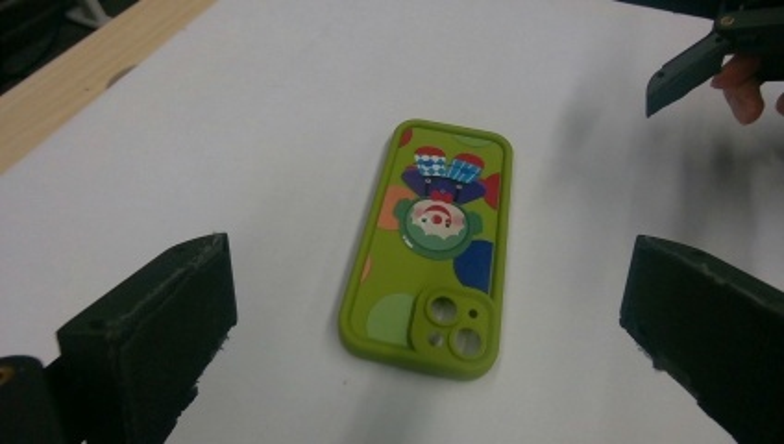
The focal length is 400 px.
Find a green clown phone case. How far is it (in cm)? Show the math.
Pixel: (422, 300)
Opposite edges: (363, 235), (503, 261)
Size in pixels = √((503 − 363)² + (261 − 235)²) = 142 px
True size ≈ 7.4 cm
Distance = focal length × true size / size in pixels = 400 × 7.4 / 142 = 20.8 cm
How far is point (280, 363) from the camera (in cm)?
18.7
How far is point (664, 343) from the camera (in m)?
0.077
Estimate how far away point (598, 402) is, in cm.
18.2
